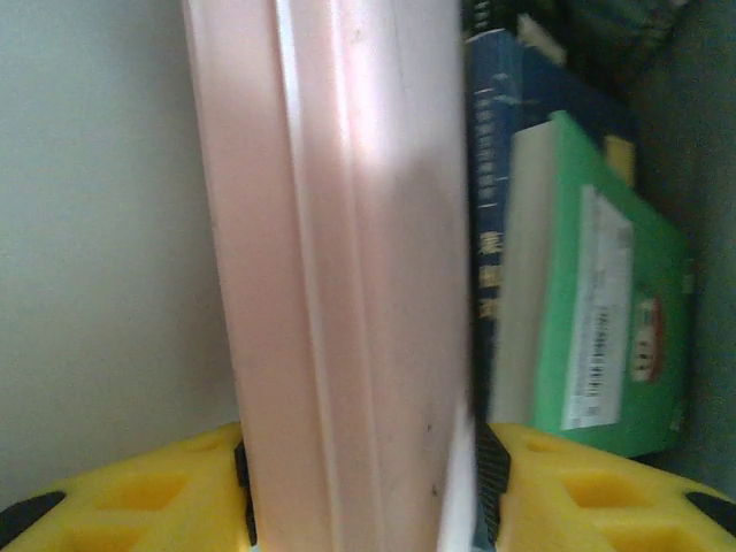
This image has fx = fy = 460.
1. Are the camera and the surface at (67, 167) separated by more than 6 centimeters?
Yes.
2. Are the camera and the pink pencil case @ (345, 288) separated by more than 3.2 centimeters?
Yes.
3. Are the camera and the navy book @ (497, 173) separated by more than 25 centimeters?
No.
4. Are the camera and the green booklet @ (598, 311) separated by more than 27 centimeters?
No.
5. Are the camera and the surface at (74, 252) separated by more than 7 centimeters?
Yes.
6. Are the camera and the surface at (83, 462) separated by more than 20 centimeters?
No.
